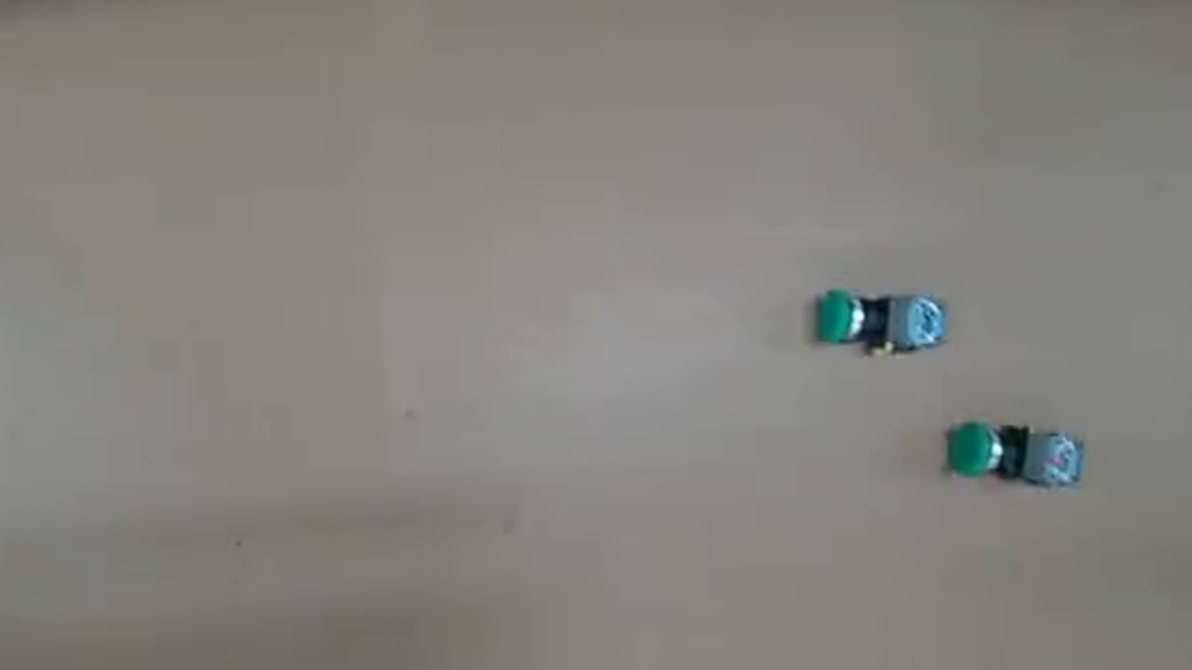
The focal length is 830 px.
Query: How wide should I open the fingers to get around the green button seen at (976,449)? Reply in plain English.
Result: roughly 3.6 cm
